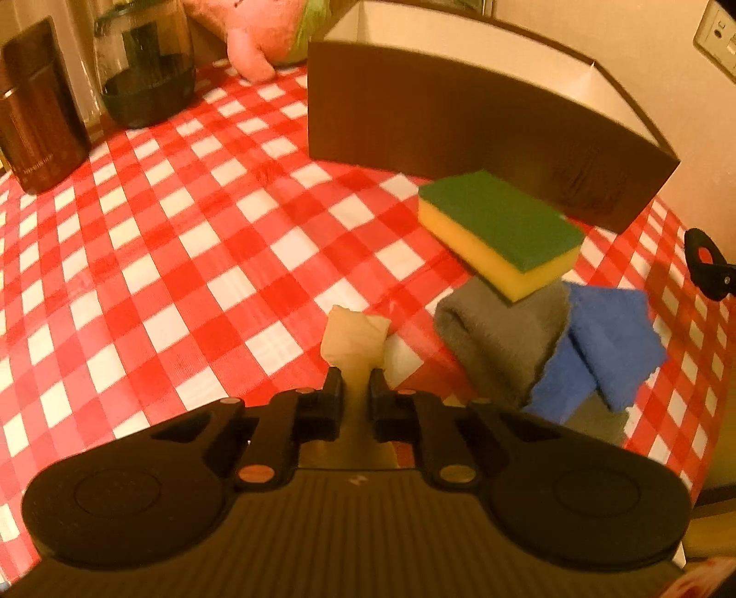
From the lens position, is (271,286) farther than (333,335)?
Yes

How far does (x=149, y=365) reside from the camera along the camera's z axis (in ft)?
0.621

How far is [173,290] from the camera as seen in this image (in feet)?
0.720

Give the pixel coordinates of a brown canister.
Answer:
(36, 106)

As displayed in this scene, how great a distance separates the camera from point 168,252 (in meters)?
0.235

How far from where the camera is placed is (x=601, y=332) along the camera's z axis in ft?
0.653

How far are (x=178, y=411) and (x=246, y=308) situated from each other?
0.081 m

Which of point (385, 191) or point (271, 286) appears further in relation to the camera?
point (385, 191)

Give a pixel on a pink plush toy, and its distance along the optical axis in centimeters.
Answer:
(258, 32), 31.8 centimeters

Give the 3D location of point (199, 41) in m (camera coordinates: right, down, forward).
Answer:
(-0.230, -0.366, 0.360)

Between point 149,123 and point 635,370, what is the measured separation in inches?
20.96

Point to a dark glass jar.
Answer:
[147,64]

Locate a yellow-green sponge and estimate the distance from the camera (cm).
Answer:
(498, 234), 19.8 cm

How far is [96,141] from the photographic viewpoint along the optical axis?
30.5cm

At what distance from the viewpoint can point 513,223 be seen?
0.663 ft

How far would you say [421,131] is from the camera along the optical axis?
0.821ft

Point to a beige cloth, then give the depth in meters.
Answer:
[353,343], 0.157 meters

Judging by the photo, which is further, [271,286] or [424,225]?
[424,225]

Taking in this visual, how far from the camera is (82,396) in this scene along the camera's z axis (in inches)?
6.66

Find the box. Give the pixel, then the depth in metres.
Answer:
(460,129), 0.240 metres

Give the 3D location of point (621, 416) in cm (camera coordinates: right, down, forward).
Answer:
(19.6, 9.2, 18.7)

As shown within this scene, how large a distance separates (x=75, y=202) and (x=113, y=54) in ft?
0.549

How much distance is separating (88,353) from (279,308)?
0.484 ft
